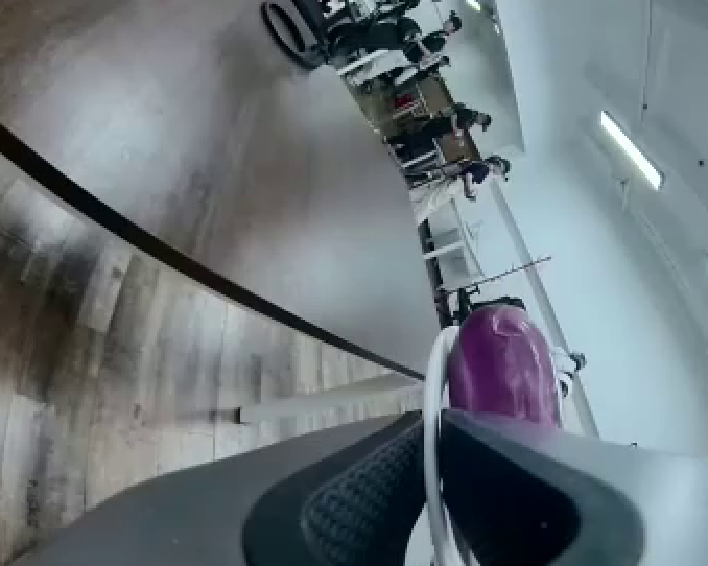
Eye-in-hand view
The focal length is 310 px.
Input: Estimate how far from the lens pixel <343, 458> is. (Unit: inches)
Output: 3.1
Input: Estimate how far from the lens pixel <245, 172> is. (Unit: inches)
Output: 13.9
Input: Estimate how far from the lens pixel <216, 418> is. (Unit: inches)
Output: 40.0
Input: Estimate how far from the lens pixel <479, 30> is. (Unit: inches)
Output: 148.2
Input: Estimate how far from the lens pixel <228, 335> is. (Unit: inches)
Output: 46.9
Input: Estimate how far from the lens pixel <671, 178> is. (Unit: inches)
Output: 90.8
